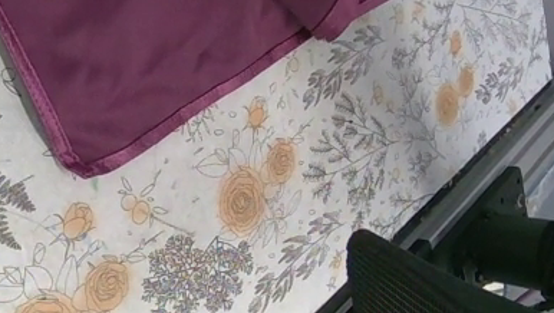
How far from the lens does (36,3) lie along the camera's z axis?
0.892 ft

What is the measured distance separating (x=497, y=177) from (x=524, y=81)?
0.391ft

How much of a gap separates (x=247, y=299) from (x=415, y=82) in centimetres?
24.1

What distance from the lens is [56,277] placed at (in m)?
0.29

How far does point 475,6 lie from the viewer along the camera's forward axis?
602 millimetres

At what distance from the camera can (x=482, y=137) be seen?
627 mm

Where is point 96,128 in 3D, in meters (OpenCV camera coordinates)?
(-0.091, -0.014, 0.300)

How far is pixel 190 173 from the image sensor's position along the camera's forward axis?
0.35 metres

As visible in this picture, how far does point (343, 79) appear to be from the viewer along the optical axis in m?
0.46

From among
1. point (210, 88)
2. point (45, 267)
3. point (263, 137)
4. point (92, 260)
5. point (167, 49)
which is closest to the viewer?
point (45, 267)

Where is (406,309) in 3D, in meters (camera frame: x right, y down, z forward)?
(0.022, 0.027, 0.115)

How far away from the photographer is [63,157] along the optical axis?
0.29 meters

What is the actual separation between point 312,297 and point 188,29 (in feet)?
0.69

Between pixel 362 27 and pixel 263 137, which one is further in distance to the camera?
pixel 362 27

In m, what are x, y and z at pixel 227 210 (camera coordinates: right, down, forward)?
(-0.031, 0.033, 0.376)

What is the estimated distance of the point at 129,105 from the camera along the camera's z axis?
0.31 m

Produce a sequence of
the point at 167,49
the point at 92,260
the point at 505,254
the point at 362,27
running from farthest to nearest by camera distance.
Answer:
1. the point at 505,254
2. the point at 362,27
3. the point at 167,49
4. the point at 92,260

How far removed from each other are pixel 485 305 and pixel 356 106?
1.228 ft

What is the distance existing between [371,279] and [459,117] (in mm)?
482

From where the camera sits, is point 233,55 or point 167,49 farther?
point 233,55

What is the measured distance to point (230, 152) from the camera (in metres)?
0.38

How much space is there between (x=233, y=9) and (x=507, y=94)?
0.39 metres
